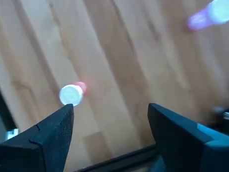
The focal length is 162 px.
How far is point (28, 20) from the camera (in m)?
0.253
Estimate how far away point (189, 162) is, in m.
0.066
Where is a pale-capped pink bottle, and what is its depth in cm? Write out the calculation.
Position in the image: (70, 94)
Edges: (59, 93), (84, 93)
Size in the image = 84 - 59 = 25 px
True size: about 3.0 cm
Depth = focal length * true size / size in the image = 162 * 3.0 / 25 = 19.4 cm
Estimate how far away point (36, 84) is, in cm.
26.4
